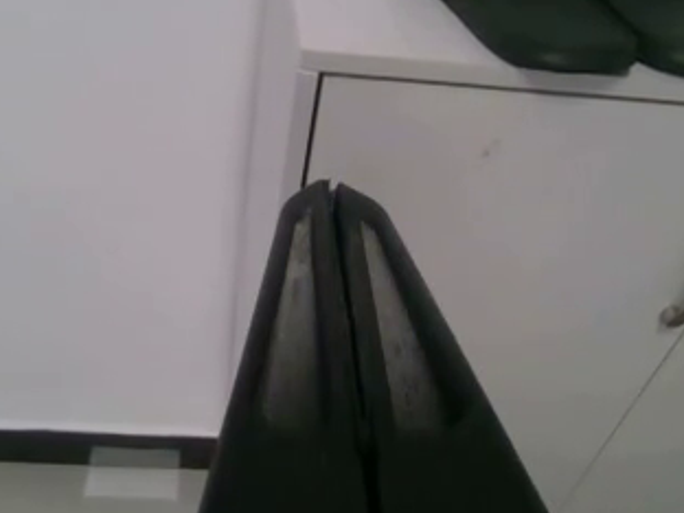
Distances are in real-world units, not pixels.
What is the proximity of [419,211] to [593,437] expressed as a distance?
0.238 m

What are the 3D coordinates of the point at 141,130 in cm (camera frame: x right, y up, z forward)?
(-16.7, 10.4, 57.8)

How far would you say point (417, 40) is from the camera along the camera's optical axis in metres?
0.300

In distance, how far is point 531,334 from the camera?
0.413m

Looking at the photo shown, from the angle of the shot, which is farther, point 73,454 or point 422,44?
point 73,454

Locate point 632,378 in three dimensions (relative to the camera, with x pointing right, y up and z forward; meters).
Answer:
(0.172, -0.072, 0.451)

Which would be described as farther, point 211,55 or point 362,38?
point 211,55

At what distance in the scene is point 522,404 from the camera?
457 millimetres

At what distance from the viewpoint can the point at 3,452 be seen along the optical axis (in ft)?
2.674

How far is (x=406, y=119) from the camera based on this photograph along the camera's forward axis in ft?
1.010

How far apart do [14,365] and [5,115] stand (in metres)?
0.302

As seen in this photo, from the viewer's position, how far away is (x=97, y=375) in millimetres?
763

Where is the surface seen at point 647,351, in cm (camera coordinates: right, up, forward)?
(17.5, -5.5, 43.6)

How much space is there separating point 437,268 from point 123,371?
19.66 inches

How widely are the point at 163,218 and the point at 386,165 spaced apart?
0.362 m

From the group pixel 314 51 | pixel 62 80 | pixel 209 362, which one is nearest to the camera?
pixel 314 51

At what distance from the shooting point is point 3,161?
58.2 cm

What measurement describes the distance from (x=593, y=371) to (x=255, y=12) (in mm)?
336

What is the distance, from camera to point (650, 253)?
15.07 inches

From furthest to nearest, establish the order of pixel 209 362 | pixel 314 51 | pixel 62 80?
pixel 209 362, pixel 62 80, pixel 314 51

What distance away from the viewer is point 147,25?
0.524 meters

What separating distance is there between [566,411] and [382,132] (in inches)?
9.72
